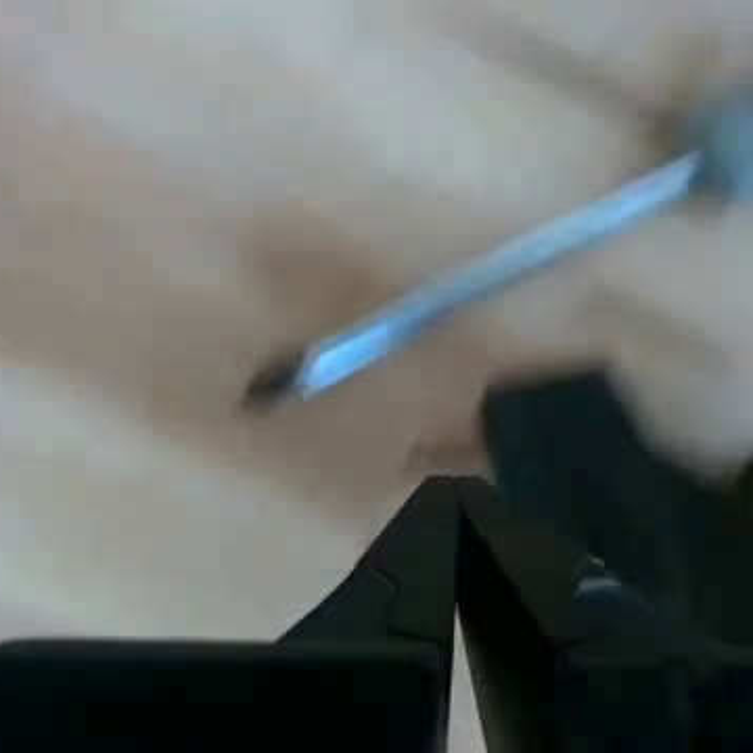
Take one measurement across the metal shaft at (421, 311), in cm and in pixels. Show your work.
Physical size ≈ 9.8 cm
Edge pixels: (250, 401), (697, 168)
Size in the image = √((697 − 250)² + (401 − 168)²) = 504 px
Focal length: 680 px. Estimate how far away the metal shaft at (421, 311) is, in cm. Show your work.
Distance = focal length × physical size ÷ size in the image = 680 × 9.8 ÷ 504 = 13.2 cm
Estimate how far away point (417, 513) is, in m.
0.088
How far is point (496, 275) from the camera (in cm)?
13.8
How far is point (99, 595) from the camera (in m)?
0.144
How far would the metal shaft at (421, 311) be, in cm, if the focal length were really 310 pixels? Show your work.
Distance = focal length × physical size ÷ size in the image = 310 × 9.8 ÷ 504 = 6.0 cm
